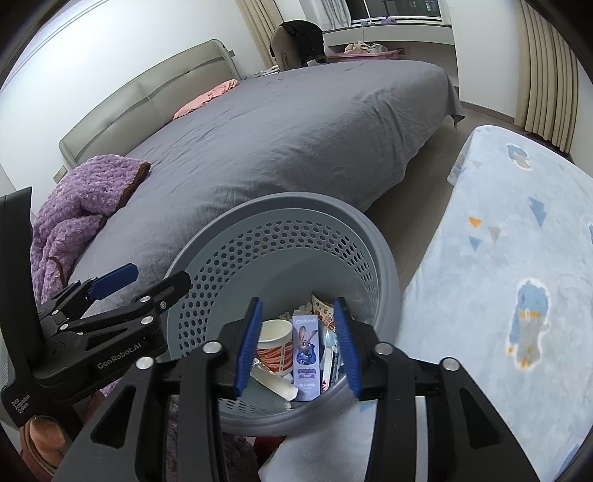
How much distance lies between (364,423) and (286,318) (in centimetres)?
31.2

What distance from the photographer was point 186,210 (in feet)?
1.110

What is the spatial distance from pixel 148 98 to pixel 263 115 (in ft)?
6.070

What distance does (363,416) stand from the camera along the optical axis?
12.7 centimetres

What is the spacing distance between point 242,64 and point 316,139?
2.569m

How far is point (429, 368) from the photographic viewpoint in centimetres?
6.8

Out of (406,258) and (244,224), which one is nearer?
(244,224)

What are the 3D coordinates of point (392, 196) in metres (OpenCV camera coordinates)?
(0.404, -0.244, 0.897)

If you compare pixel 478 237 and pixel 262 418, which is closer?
pixel 262 418

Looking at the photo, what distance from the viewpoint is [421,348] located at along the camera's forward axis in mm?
144

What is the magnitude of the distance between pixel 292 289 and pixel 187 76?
2.287m

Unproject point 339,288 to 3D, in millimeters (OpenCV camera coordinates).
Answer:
(65, 55, 354)

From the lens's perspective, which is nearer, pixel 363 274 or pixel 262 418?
pixel 262 418

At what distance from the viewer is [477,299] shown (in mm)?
147

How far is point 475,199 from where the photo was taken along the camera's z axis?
0.206m

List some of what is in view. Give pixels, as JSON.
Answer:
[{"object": "pale blue patterned blanket", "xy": [511, 267]}]

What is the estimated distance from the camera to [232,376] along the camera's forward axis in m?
0.066

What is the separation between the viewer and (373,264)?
0.641 feet
